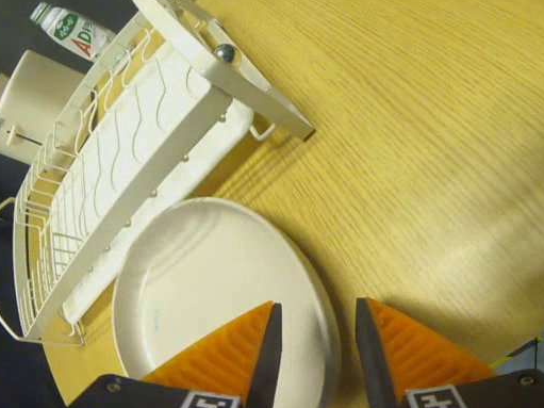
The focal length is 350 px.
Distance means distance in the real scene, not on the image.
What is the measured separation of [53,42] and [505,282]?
915mm

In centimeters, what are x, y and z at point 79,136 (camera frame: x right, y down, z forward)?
(-28.7, -10.3, 45.0)

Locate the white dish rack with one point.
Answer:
(129,167)

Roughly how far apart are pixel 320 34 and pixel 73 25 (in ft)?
1.300

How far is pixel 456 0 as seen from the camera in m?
0.164

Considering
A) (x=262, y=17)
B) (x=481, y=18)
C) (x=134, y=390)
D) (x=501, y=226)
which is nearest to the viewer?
(x=134, y=390)

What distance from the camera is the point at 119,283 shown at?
0.254 meters

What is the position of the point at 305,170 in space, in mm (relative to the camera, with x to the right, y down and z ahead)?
(19, -22, 200)

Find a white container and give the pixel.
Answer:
(30,103)

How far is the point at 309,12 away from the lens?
0.806 ft

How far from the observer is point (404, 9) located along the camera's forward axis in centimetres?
19.0

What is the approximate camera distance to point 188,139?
6.29 inches

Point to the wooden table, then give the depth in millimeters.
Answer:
(500, 91), 138 millimeters

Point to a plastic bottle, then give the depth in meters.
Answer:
[71,32], 0.388 meters

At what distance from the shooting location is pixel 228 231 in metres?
0.214

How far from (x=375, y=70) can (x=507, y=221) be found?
129 mm

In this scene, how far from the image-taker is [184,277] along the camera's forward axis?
23.3cm

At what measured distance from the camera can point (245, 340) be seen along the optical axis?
0.115 metres

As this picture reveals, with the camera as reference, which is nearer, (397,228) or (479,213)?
(479,213)

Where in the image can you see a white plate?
(208, 289)

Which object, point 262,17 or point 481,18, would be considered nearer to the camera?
point 481,18

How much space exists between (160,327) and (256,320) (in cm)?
14.5
